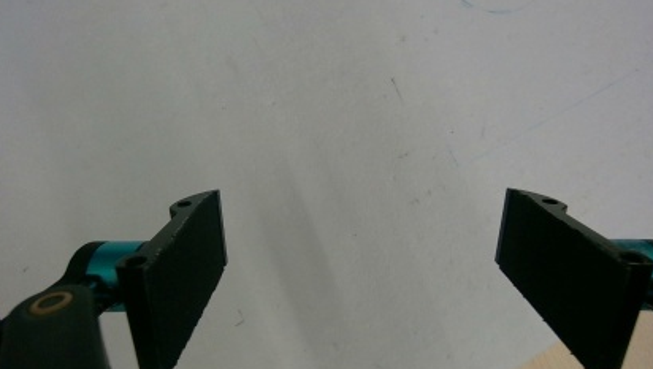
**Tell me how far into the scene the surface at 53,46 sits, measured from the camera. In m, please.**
Roughly 0.178 m.

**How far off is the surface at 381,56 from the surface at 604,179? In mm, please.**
I'd say 166 mm.

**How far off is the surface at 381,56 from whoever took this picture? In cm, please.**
The depth is 20.5 cm.

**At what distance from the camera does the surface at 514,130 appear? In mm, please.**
Somewhere near 215 mm.

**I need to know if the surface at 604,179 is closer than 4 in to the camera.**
No.

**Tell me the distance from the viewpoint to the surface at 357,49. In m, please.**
0.203 m, roughly.

